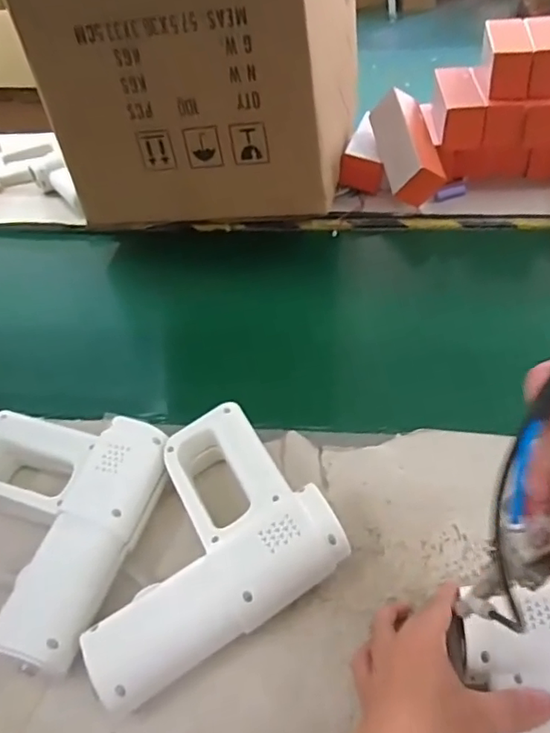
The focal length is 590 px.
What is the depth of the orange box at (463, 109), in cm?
94.7
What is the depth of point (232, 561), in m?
0.47
